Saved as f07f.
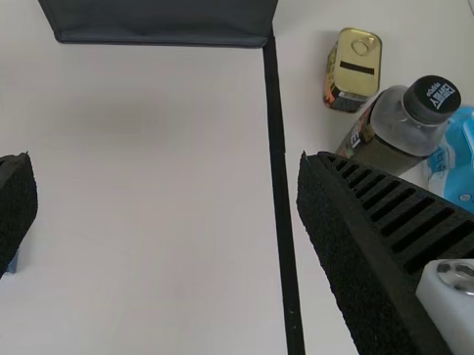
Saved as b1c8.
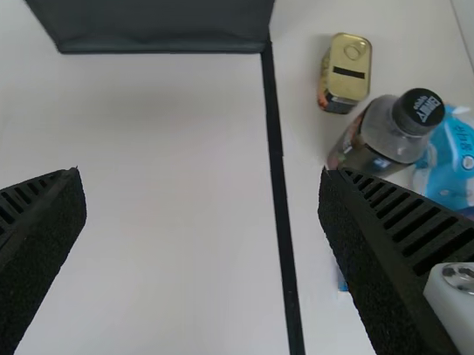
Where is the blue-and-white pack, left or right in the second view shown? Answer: right
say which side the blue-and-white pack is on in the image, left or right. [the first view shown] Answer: right
